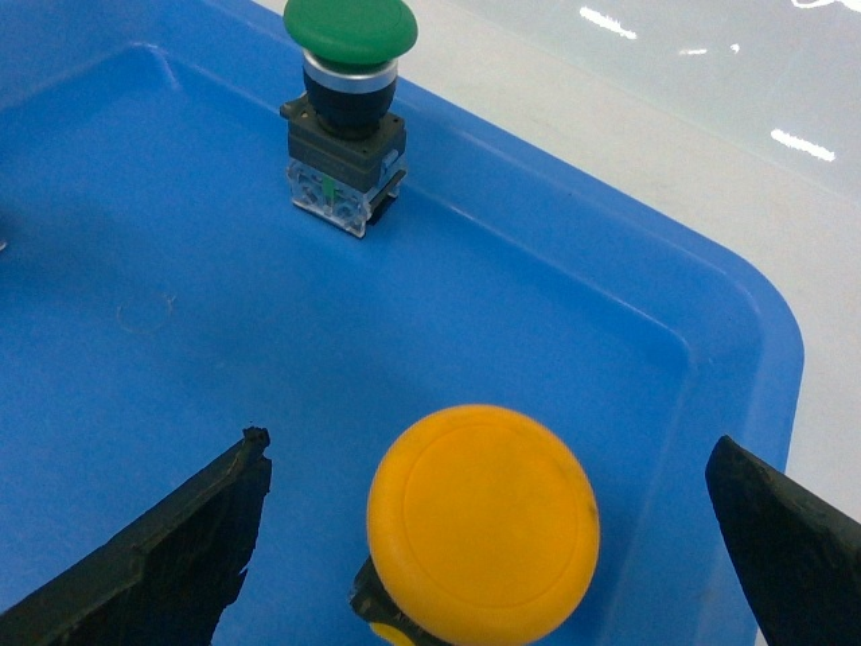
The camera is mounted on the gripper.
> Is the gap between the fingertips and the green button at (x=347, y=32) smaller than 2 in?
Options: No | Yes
No
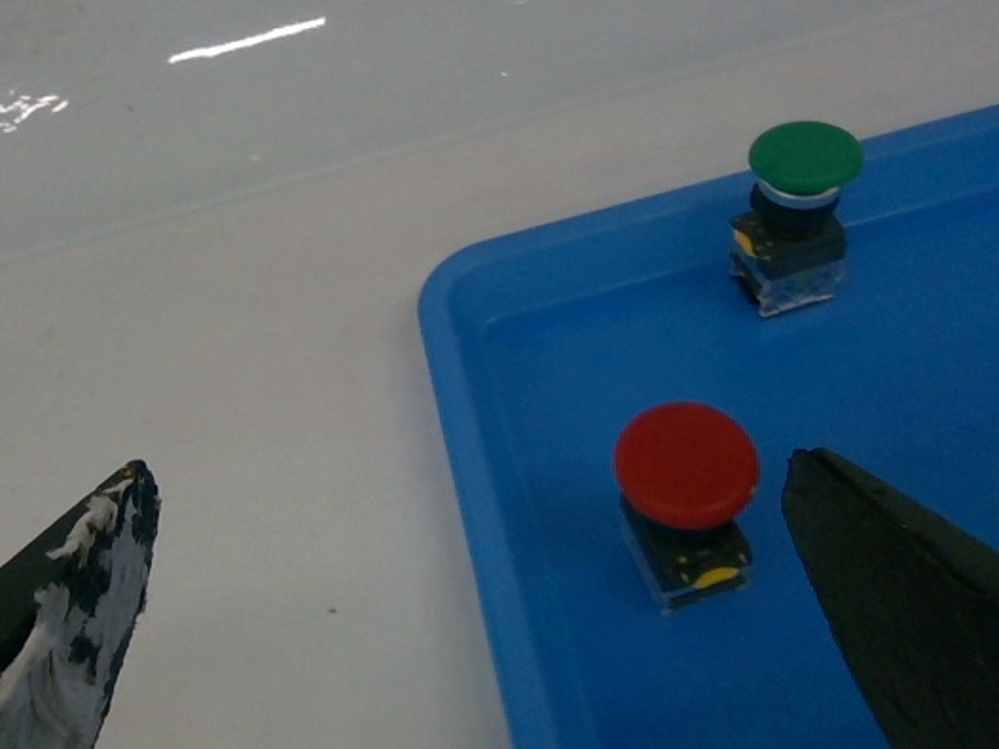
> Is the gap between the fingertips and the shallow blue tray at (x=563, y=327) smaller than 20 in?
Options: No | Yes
Yes
